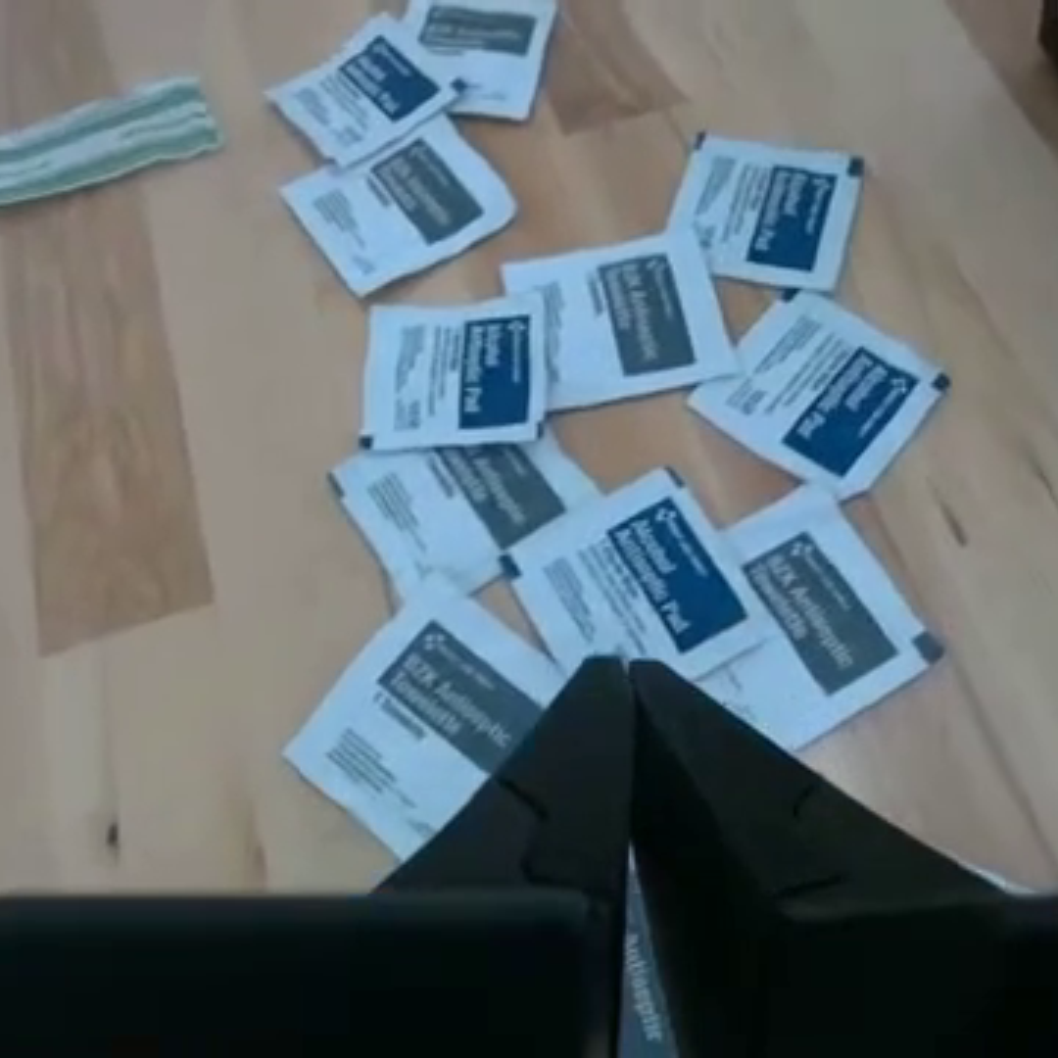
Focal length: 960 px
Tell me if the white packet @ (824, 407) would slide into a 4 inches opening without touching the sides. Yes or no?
Yes.
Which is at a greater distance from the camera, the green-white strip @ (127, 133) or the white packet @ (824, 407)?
The green-white strip, it's more distant.
